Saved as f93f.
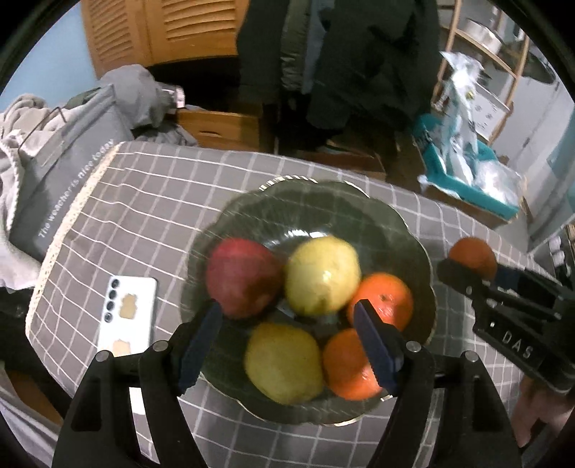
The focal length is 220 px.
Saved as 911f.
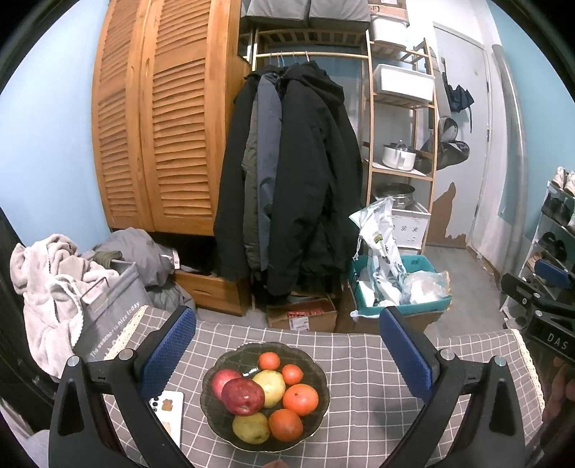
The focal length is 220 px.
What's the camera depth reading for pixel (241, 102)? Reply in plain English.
In camera coordinates, pixel (241, 102) has a depth of 0.591 m.

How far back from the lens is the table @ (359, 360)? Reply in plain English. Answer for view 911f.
The range from the camera to the table @ (359, 360) is 0.412 m.

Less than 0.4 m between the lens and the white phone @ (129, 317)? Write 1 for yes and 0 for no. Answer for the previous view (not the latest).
1

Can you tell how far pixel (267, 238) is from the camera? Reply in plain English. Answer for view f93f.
Pixel (267, 238) appears at a camera distance of 0.257 m.

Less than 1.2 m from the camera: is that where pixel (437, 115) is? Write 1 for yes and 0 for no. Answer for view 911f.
1

